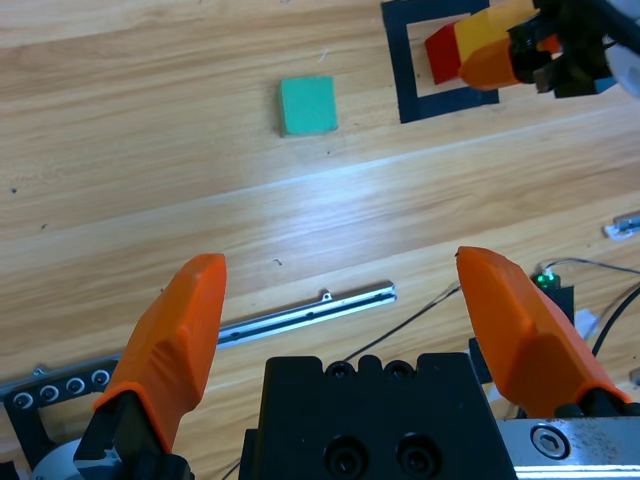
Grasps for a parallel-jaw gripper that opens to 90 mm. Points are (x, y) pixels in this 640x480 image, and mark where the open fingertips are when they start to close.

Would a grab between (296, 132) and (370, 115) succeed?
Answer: No

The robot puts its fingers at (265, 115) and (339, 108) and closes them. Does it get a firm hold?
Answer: Yes

